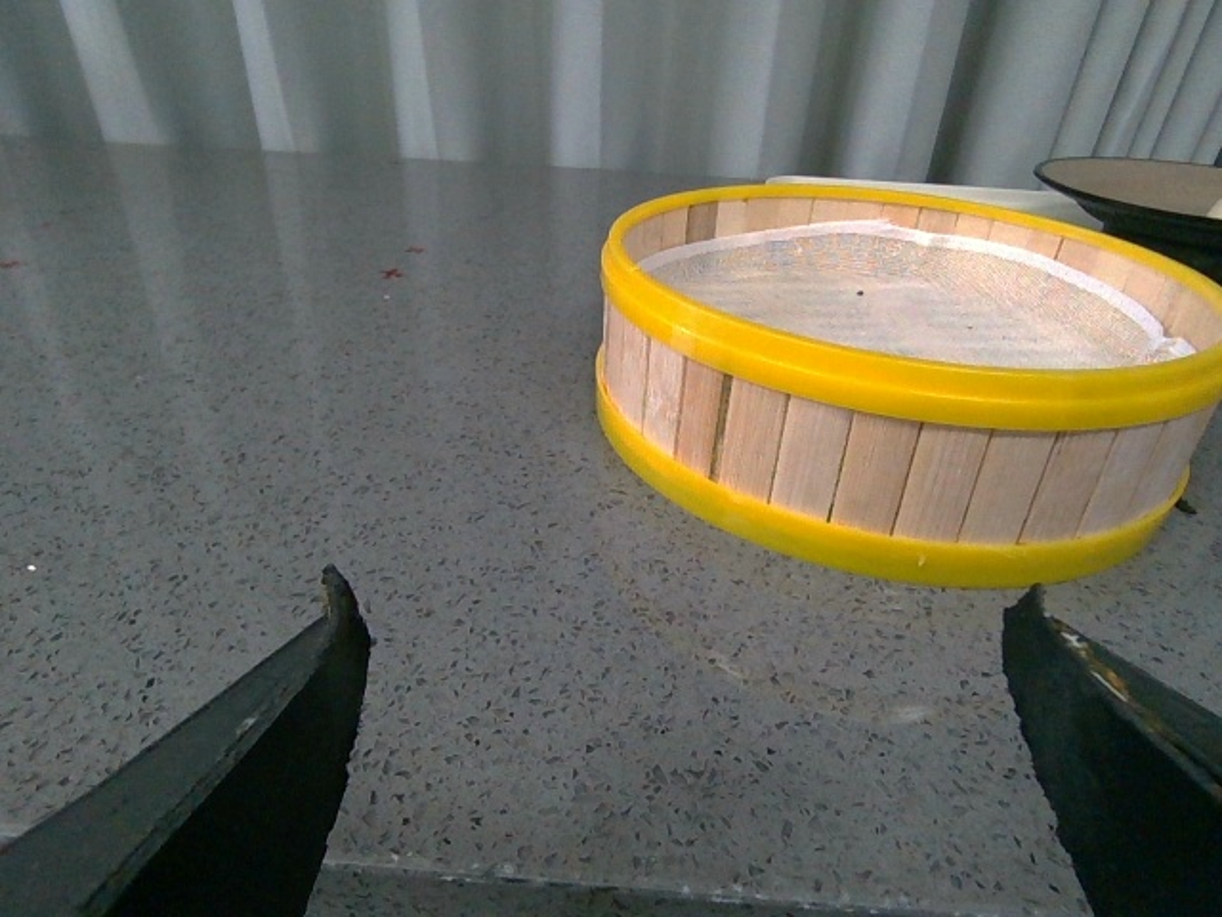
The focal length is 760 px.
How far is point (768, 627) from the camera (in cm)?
20.6
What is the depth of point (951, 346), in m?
0.312
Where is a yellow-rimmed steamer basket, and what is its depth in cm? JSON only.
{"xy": [860, 459], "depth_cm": 20.8}
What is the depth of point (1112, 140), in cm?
69.2
